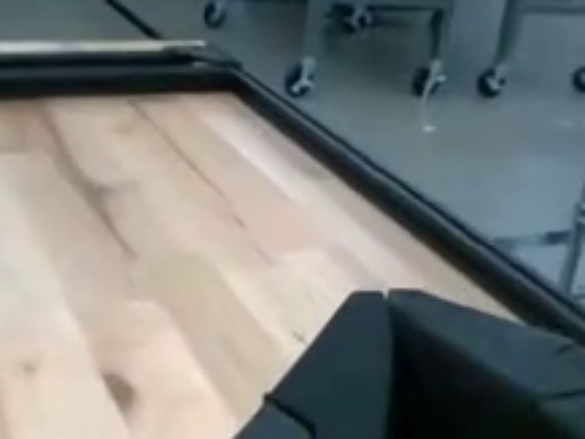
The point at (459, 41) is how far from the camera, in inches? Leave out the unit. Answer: 159.7
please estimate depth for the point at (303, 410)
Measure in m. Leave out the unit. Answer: 0.072
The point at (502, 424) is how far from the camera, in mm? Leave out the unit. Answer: 70
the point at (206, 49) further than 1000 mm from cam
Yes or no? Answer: No
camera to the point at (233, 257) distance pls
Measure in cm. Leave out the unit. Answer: 51.1
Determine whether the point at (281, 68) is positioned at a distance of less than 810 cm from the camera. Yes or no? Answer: Yes
